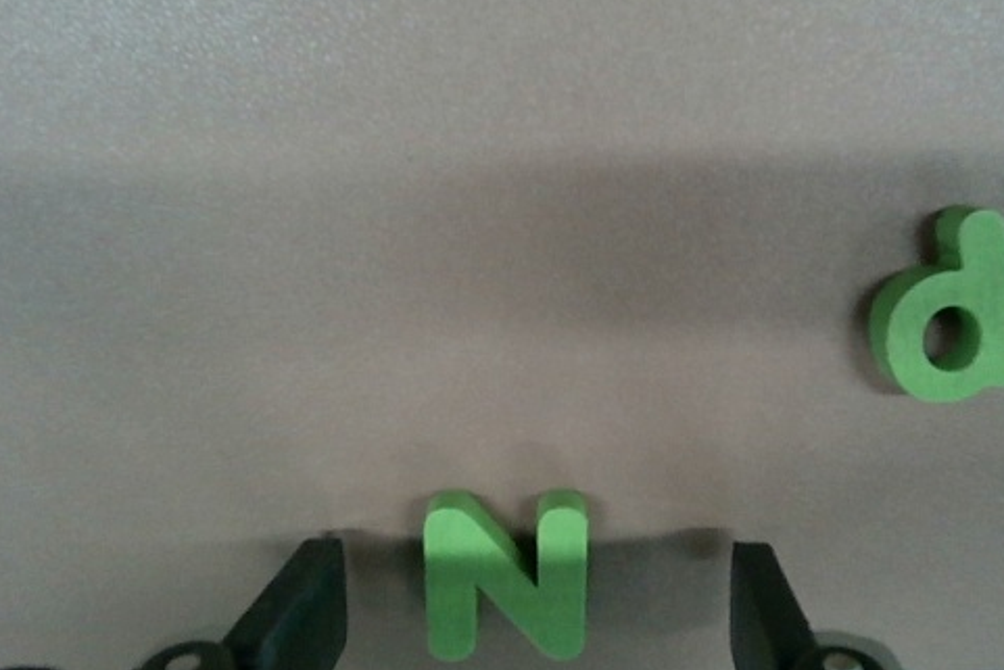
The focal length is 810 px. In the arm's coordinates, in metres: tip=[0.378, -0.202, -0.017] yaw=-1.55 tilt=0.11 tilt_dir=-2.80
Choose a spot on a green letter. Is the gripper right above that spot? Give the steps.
Green letter: at (470, 556)
Going straight down, the gripper lands at: (536, 600)
Error right in the picture ~ -0.011 m
Error up in the picture ~ 0.019 m
Picture right, in the arm's axes = (cos(yaw), sin(yaw)) = (cos(-1.55), sin(-1.55)) = (0.021, -1.000)
Picture up, in the arm's axes = (-sin(yaw), cos(yaw)) = (1.000, 0.021)
Move = error right * picture right + error up * picture up = -0.011 * (0.021, -1.000) + 0.019 * (1.000, 0.021) = (0.019, 0.011) m
Goal = tip + move = (0.378, -0.202) + (0.019, 0.011) = (0.397, -0.191) m
Length of the move = sqrt(0.019**2 + 0.011**2) = 0.022 m
Lined up (within 0.02 m)? 0.022 >= 0.02, so no
